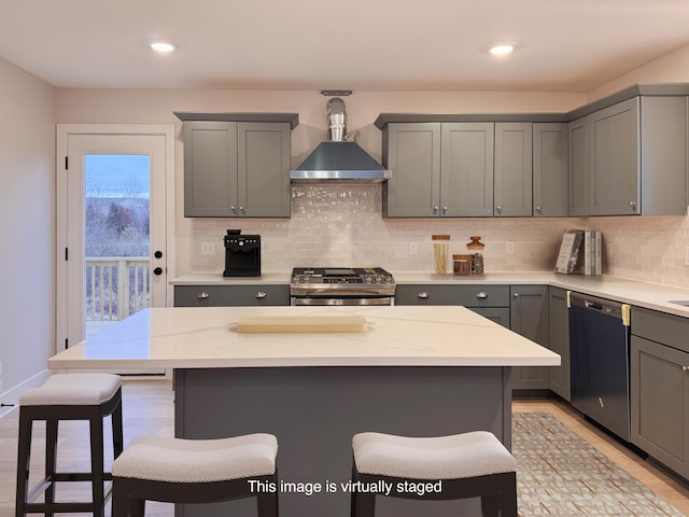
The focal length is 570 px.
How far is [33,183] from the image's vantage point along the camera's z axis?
4559mm

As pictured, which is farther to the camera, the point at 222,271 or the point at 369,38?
the point at 222,271

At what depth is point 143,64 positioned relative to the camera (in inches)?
167

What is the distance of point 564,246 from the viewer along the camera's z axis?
4836 mm

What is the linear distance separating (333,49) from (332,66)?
41cm

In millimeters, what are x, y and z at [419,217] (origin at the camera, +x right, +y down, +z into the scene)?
(617, -342, 4730)

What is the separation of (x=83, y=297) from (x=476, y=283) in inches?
131

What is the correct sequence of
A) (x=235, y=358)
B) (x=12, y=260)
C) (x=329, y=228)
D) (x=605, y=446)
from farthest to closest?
1. (x=329, y=228)
2. (x=12, y=260)
3. (x=605, y=446)
4. (x=235, y=358)

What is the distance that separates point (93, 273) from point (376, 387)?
3780 millimetres

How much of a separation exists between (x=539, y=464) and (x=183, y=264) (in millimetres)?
3282

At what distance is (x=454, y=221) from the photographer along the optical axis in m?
5.09

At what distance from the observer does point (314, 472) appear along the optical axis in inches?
79.8

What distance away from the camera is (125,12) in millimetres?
3256

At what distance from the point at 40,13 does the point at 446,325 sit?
2.87 m

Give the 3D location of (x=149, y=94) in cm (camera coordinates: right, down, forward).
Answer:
(-170, -143, 499)

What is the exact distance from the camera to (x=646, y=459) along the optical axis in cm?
325

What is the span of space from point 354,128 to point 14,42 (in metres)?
2.60

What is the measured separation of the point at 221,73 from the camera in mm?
4520

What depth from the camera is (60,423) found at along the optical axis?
3.81 metres

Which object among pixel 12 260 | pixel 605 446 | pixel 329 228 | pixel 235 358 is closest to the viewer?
pixel 235 358

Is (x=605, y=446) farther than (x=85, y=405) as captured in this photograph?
Yes

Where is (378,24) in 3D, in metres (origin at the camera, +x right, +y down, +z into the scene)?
(0.20, -1.41, 3.45)
